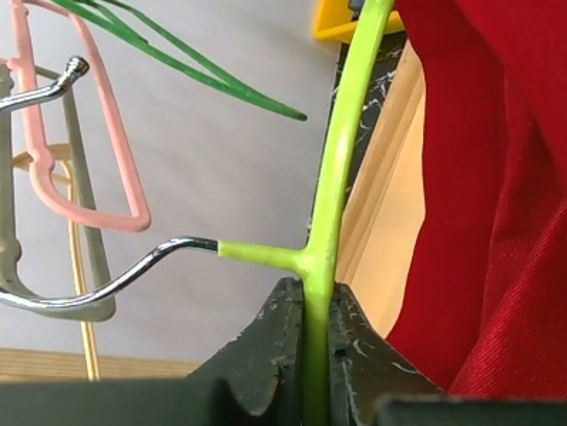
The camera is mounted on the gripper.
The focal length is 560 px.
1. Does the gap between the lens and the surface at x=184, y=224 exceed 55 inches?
No.
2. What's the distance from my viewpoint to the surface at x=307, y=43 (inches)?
Maybe 36.4 inches.
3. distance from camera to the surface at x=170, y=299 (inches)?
Depth: 31.3 inches.
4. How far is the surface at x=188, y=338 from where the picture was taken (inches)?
31.9 inches.
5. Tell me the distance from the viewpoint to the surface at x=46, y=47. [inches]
Its depth is about 27.7 inches.
